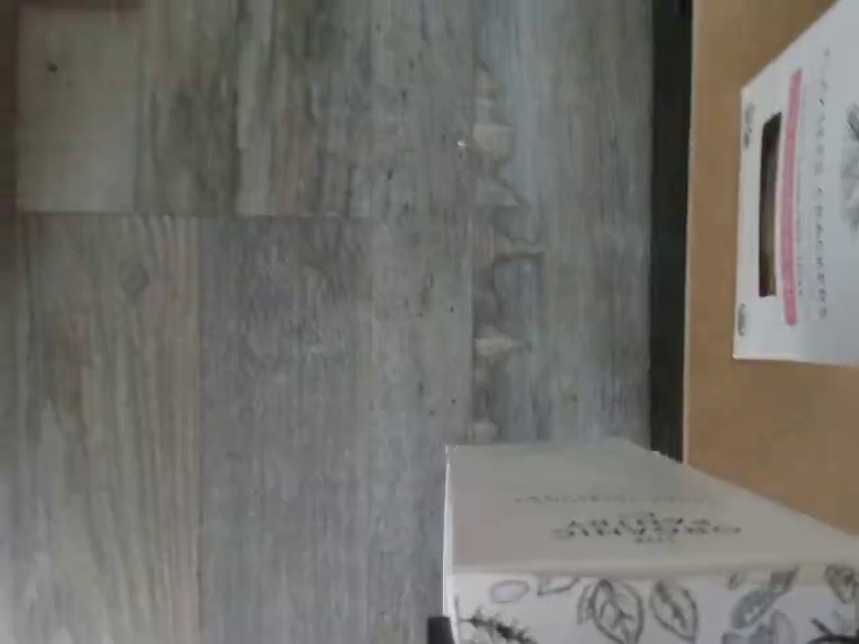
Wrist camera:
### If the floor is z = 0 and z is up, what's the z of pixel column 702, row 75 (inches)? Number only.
2.7

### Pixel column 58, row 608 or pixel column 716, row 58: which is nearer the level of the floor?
pixel column 58, row 608

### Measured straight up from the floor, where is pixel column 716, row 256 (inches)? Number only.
2.7

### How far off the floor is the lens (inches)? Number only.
16.9

